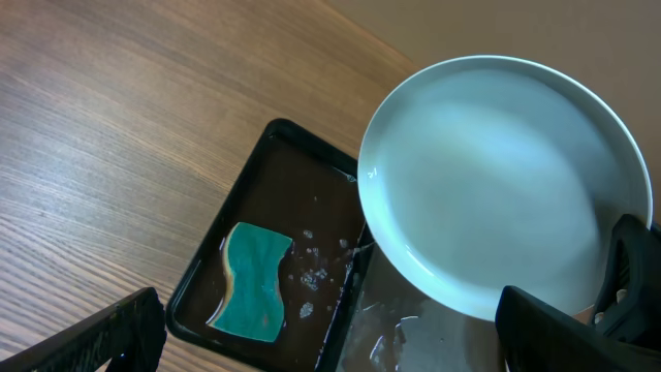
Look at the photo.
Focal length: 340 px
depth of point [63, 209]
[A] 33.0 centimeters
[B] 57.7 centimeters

[A]

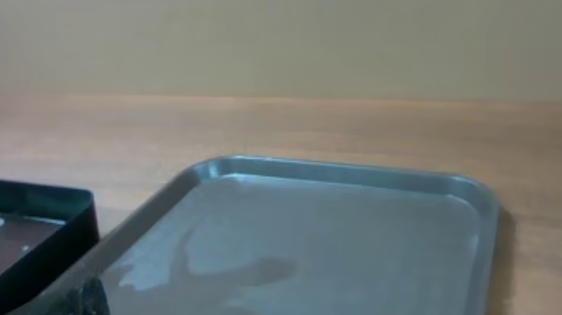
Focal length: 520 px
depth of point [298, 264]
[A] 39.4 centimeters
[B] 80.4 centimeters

[A]

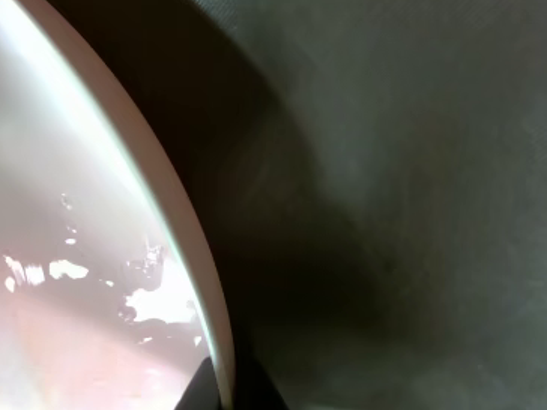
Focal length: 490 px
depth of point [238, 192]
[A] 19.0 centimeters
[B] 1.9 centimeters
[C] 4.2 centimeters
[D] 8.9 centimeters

[D]

